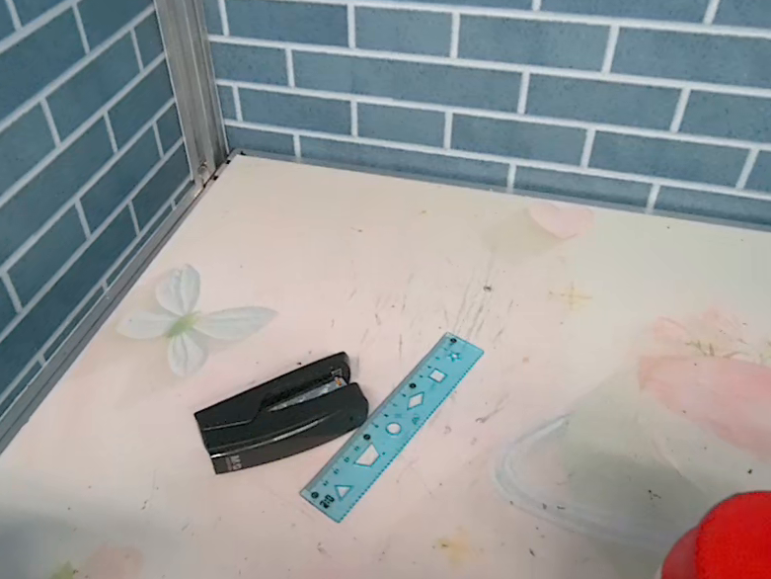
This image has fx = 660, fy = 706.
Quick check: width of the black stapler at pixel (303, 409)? 4.3 centimetres
